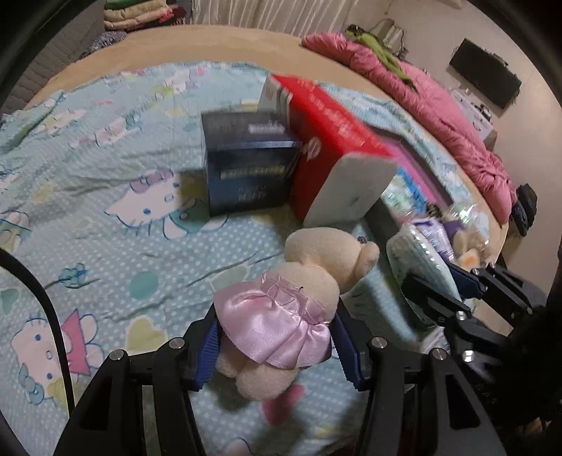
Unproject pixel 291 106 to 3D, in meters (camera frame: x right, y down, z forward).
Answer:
(0.011, -0.129, 0.171)

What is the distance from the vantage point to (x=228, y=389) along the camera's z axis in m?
0.115

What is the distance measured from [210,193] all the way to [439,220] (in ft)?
0.872

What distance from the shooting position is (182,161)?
0.672 ft

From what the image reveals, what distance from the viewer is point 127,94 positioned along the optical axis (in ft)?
0.774

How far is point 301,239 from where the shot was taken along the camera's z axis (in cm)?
12.0

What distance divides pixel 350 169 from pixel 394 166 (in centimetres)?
5.0

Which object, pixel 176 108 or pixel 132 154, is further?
pixel 176 108

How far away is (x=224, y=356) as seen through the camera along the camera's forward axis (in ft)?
0.295

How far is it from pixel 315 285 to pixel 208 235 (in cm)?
10.7

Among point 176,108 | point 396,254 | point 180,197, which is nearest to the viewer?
point 396,254

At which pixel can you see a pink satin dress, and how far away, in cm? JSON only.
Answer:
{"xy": [281, 316], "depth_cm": 8.9}

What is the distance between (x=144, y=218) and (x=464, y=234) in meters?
0.332

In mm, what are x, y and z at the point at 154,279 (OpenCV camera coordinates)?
(-90, 24, 136)

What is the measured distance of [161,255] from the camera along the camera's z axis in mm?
147

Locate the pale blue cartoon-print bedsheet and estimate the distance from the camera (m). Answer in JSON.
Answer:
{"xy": [105, 210], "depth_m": 0.148}

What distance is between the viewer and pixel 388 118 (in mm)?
462

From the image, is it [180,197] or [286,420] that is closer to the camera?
[286,420]

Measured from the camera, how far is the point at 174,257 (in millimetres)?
150
